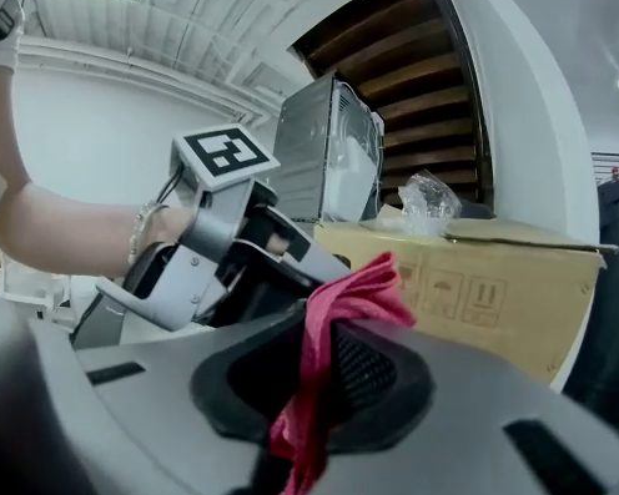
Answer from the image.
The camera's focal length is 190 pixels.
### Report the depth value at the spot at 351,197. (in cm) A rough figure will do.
87

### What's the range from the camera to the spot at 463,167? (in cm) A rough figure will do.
144

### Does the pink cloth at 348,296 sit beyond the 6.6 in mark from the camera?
no

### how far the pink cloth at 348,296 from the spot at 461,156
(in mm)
2006

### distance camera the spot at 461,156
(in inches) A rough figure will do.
51

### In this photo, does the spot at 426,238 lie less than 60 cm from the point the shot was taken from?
yes

